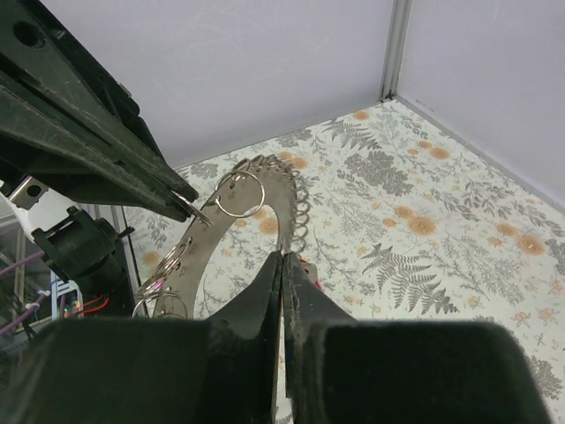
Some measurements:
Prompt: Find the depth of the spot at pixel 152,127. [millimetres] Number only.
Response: 729

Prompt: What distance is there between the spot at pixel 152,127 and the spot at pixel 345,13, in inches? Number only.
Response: 19.1

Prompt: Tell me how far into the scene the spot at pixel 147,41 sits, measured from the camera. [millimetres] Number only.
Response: 618

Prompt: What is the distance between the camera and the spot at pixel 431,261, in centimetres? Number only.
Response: 54.6

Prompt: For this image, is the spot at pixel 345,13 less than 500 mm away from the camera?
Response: nope

